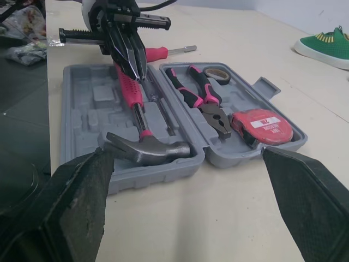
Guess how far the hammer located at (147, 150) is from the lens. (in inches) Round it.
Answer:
Roughly 7 in.
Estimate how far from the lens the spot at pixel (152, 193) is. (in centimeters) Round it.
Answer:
Roughly 18 cm.
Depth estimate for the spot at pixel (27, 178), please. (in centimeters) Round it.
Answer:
Roughly 39 cm.
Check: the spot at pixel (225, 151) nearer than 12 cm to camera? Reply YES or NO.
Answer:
NO.
